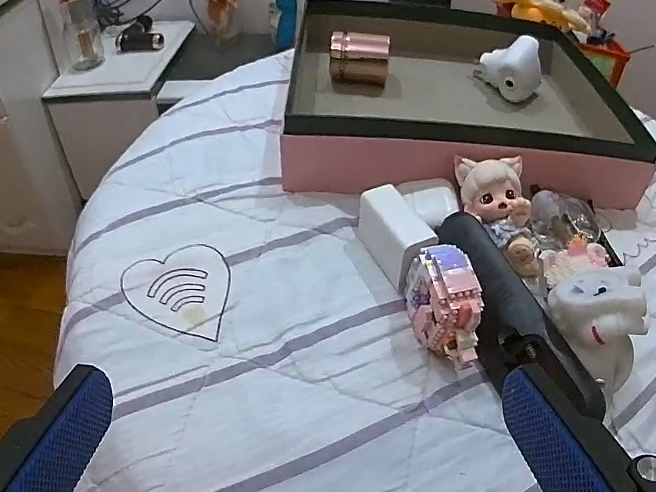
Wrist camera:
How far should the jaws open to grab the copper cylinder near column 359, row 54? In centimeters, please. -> 5.3
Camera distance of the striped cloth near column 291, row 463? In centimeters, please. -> 19.7
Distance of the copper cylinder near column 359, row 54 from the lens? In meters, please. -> 0.394
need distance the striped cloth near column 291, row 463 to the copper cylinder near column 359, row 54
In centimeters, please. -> 33.2
